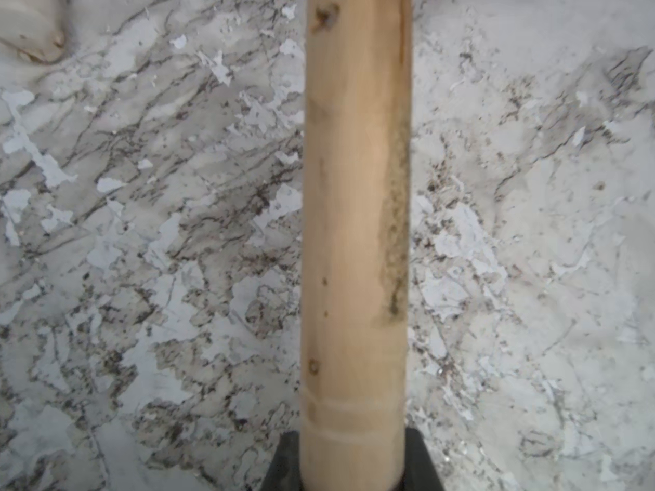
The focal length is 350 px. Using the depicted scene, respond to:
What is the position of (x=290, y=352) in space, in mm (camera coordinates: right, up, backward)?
(-12, -34, -119)

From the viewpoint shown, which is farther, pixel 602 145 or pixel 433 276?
pixel 602 145

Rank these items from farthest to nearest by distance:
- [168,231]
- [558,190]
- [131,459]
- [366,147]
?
1. [558,190]
2. [168,231]
3. [131,459]
4. [366,147]

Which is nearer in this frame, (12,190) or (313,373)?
(313,373)

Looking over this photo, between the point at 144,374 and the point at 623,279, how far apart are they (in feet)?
0.601

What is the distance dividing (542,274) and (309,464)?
115mm

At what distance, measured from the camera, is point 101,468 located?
104mm

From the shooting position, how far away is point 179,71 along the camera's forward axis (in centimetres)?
14.5

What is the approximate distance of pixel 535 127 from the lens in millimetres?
158

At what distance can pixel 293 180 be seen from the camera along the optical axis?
13.7 cm

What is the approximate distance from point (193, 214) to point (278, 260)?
3.5 centimetres

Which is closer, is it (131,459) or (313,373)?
(313,373)

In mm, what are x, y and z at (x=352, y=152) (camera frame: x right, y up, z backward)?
(5, 16, -65)

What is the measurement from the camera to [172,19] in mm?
153

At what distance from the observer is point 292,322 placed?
12.2 cm

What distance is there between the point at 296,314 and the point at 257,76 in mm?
95

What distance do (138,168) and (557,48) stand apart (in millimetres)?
201

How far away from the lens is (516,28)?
0.572 ft

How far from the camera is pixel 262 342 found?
119 mm

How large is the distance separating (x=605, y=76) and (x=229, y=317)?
207mm

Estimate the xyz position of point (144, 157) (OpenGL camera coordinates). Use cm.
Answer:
(-6.8, 3.1, -13.3)

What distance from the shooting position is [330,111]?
6.6cm

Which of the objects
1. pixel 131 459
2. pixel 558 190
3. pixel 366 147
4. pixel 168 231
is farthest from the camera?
pixel 558 190
